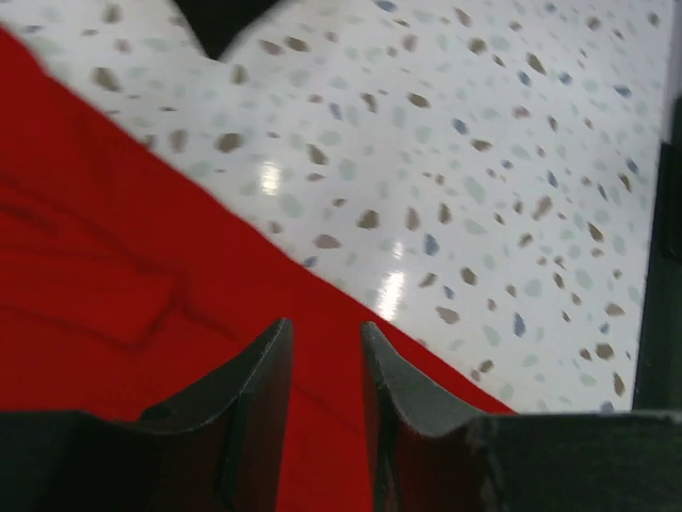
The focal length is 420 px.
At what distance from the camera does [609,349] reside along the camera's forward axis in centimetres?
37.1

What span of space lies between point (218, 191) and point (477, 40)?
0.300m

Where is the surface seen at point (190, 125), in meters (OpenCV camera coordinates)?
(-0.123, -0.105, 0.323)

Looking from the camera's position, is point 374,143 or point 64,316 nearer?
point 64,316

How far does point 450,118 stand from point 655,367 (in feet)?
0.972

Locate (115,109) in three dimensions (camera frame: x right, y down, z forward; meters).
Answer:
(-0.176, -0.113, 0.311)

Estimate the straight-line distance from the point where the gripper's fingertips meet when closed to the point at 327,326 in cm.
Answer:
16.2

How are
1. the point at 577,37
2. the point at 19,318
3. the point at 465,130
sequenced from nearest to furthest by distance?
the point at 19,318 → the point at 465,130 → the point at 577,37

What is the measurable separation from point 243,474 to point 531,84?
1.492ft

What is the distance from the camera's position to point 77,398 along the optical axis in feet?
0.864

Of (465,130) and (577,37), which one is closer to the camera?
(465,130)

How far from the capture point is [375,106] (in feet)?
1.206

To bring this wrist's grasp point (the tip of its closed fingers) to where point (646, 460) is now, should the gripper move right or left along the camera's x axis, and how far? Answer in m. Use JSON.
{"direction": "right", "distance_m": 0.031}

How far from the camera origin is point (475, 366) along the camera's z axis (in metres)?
0.337

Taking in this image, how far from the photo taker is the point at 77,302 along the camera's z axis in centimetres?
27.4

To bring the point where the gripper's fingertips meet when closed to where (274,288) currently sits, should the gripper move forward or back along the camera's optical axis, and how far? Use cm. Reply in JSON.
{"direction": "forward", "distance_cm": 16.0}

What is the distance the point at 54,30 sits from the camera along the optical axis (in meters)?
0.313

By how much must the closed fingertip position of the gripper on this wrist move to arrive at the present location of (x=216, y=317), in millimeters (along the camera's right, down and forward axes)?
(-84, 17, 145)

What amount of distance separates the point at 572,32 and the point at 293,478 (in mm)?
515

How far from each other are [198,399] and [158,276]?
0.239m

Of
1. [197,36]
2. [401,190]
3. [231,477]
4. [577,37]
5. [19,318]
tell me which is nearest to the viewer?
[231,477]

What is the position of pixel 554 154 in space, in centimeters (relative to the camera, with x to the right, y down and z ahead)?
(20.3, -10.3, 40.4)

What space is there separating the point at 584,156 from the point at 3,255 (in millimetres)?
496

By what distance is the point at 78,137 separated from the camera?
0.297 metres

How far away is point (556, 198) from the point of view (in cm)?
39.4

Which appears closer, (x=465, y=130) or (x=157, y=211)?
(x=157, y=211)

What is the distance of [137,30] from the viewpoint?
0.329 metres
